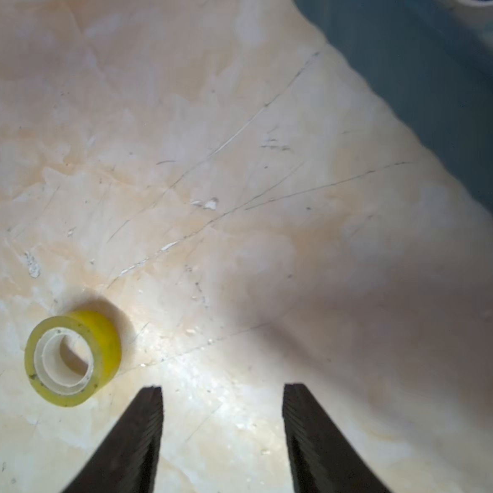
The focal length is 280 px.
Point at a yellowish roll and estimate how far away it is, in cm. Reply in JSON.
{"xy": [72, 355], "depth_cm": 16.9}
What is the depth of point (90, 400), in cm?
16.6
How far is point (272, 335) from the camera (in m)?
0.148
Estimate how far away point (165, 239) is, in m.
0.161
